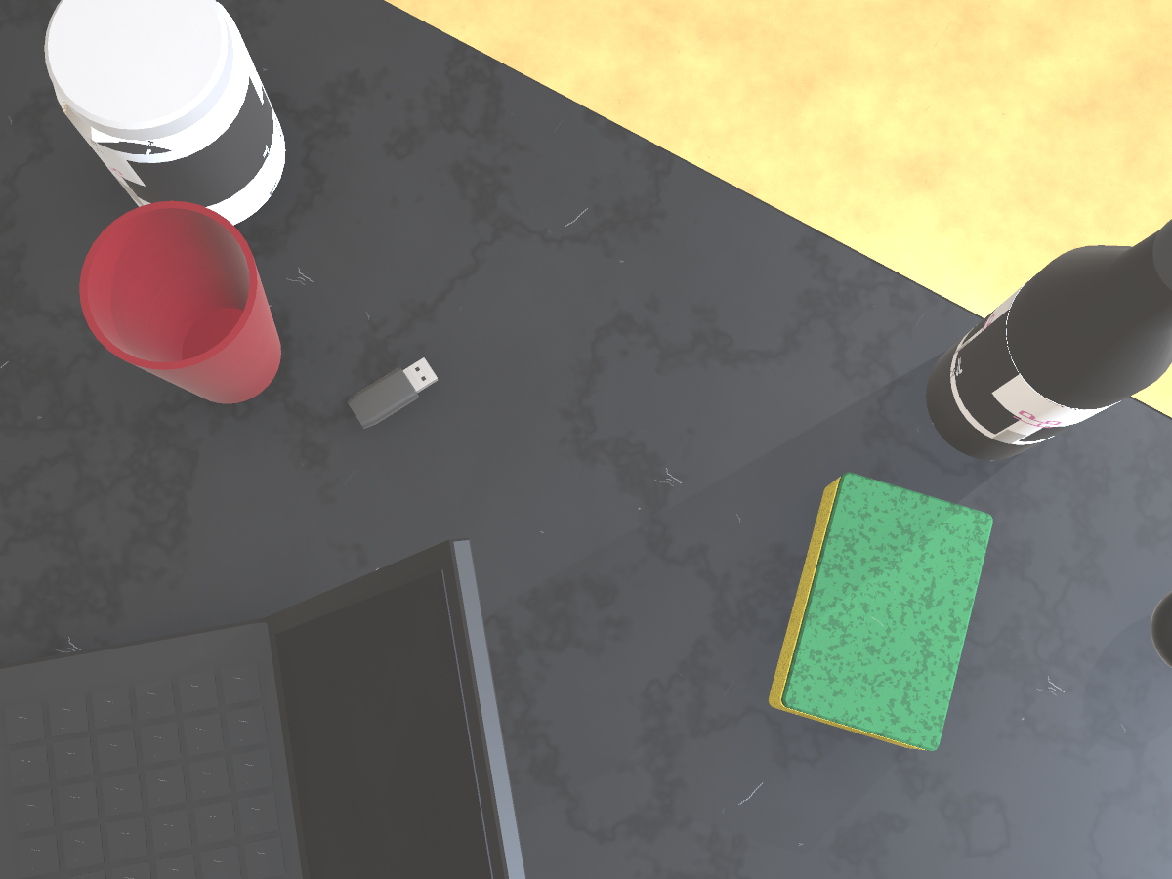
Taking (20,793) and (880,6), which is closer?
(20,793)

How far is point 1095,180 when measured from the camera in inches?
52.63

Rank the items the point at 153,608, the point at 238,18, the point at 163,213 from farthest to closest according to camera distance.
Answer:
1. the point at 238,18
2. the point at 153,608
3. the point at 163,213

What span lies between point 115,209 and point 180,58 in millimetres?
136

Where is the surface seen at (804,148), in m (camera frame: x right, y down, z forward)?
(0.211, -0.281, 1.332)

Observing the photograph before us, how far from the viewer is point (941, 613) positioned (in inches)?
23.66

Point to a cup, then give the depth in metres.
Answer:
(182, 301), 0.628 metres

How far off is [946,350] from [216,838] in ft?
1.327

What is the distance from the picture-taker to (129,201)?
0.666 m

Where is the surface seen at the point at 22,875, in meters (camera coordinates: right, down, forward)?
(-0.242, 0.188, 0.594)

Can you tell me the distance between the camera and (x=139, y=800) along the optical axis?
601mm

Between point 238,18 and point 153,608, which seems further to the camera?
point 238,18

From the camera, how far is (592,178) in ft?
2.218

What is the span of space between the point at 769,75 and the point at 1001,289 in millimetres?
305

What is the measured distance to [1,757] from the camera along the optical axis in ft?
1.980

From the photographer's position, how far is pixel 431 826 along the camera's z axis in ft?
1.611

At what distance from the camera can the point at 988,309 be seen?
4.293 feet

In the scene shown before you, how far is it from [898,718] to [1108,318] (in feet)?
0.653

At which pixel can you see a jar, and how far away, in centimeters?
(168,101), 54.9 centimeters
